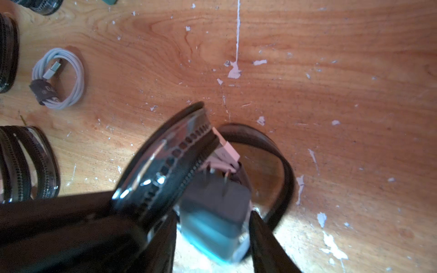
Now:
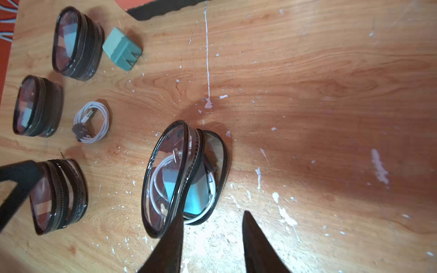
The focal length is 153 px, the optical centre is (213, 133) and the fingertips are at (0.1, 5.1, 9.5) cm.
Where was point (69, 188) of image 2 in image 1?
[30, 166]
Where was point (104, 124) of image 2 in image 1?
[77, 84]
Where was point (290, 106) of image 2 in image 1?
[370, 90]
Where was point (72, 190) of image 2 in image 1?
[35, 169]
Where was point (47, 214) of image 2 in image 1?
[1, 198]
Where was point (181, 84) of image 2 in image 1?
[193, 35]
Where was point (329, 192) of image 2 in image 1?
[406, 225]
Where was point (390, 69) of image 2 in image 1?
out of view
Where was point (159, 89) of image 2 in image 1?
[159, 39]
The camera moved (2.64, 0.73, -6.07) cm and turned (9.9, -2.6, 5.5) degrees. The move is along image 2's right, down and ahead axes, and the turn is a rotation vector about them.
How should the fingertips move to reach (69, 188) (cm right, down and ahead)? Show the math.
Match in image 1: (30, 166)
Lens distortion: small
Corrected for the turn = (30, 166) rotated by (-9.9, 2.6, -5.5) degrees = (41, 210)
Shift in x = 41 − 69 = -28 px
Pixels from centre = 41 − 213 = -172 px
Depth = (focal length × move right − pixels from centre × move ahead) / shift = (153 × 2.64 − (-172) × (-6.07)) / (-28) = (403.92 − 1044.04) / (-28) = -640.12 / (-28) = 22.9 cm
Right of the camera ≈ -21.7 cm
Down from the camera ≈ 7.9 cm
Offset = (right, down, depth) − fingertips = (-21.7, 7.9, 22.9) − (0.1, 5.1, 9.5) = (-21.8, 2.8, 13.4) cm
Would the fingertips close on that exact spot? no
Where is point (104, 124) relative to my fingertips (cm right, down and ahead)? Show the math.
Match in image 1: (77, 84)
Lens distortion: small
Corrected for the turn = (77, 84) rotated by (-9.9, 2.6, -5.5) degrees = (90, 125)
Shift in x = 90 − 104 = -14 px
Pixels from centre = 90 − 213 = -123 px
Depth = (focal length × move right − pixels from centre × move ahead) / shift = (153 × 2.64 − (-123) × (-6.07)) / (-14) = (403.92 − 746.61) / (-14) = -342.69 / (-14) = 24.5 cm
Right of the camera = (x − centre x) × depth / focal length = (104 − 213) × 24.5 / 153 = -17.5 cm
Down from the camera = (y − centre y) × depth / focal length = (124 − 133) × 24.5 / 153 = -1.4 cm
Offset = (right, down, depth) − fingertips = (-17.5, -1.4, 24.5) − (0.1, 5.1, 9.5) = (-17.6, -6.5, 15.0) cm
Would the fingertips close on that exact spot? no
